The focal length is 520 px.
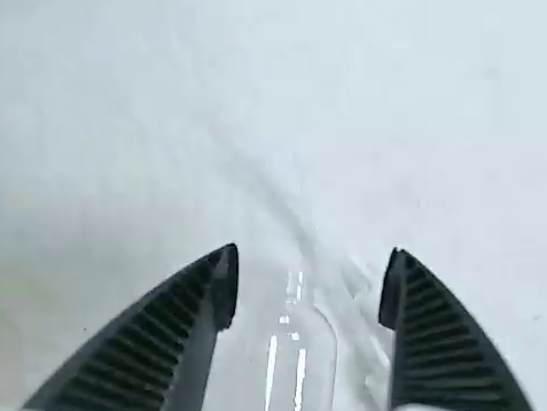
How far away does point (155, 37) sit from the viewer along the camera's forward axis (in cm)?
28.9

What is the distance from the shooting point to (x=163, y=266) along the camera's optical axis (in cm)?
25.2

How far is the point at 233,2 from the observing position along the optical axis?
0.972 ft

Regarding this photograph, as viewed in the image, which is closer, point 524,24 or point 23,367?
point 23,367

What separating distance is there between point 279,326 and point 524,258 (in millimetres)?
125

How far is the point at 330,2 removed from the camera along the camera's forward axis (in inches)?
11.70

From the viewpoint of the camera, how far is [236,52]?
28.7cm

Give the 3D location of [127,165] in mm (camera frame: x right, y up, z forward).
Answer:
(-75, 20, 267)

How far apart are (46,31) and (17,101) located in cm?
4.4

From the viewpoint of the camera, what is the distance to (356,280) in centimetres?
25.0

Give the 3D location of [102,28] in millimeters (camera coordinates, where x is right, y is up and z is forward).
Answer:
(-95, 99, 291)

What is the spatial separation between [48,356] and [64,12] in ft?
0.614

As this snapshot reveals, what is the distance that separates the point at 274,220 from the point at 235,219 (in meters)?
0.020

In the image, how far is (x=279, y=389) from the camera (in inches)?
9.38

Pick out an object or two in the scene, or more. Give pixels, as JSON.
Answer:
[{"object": "clear bottle", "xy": [291, 393]}]

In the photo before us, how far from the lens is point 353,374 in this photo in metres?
0.240
